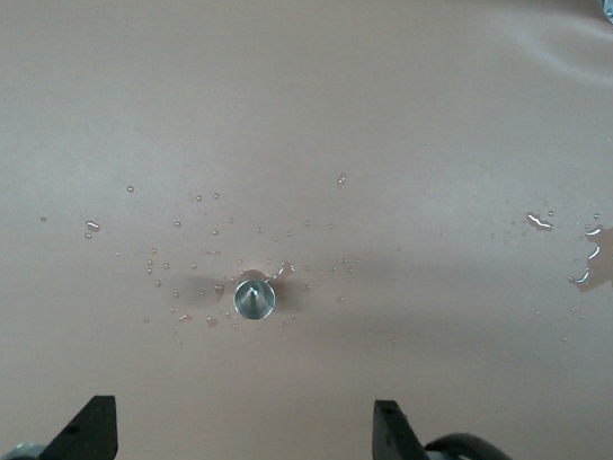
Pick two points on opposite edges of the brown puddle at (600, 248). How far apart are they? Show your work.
Real span: about 8.9 cm
Edge pixels: (600, 224), (600, 284)
Span in pixels = 284 - 224 = 60 px
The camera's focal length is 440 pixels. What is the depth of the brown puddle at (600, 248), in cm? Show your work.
Depth = focal length * real span / span in pixels = 440 * 8.9 / 60 = 65.3 cm
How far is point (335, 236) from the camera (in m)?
0.620
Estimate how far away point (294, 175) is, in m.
0.609
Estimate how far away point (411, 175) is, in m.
0.616
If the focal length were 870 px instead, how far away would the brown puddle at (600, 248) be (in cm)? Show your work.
Depth = focal length * real span / span in pixels = 870 * 8.9 / 60 = 129.1 cm
